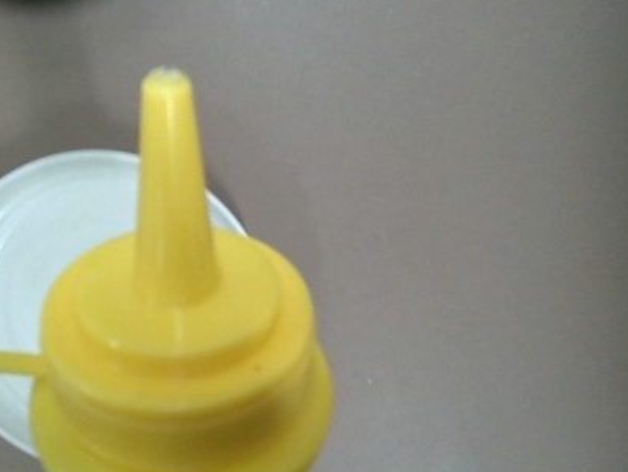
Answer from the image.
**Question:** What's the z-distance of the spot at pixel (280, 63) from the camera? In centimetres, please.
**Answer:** About 35.1 centimetres

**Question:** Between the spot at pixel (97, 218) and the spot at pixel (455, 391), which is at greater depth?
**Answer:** The spot at pixel (455, 391)

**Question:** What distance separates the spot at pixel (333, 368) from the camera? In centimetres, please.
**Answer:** About 39.3 centimetres

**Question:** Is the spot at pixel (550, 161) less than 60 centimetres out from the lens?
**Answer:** Yes

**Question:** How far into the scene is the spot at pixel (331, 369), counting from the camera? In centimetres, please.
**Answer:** About 39.3 centimetres

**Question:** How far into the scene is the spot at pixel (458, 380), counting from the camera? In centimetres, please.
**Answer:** About 40.6 centimetres

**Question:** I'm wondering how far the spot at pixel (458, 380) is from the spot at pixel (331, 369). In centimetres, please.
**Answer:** About 8.4 centimetres

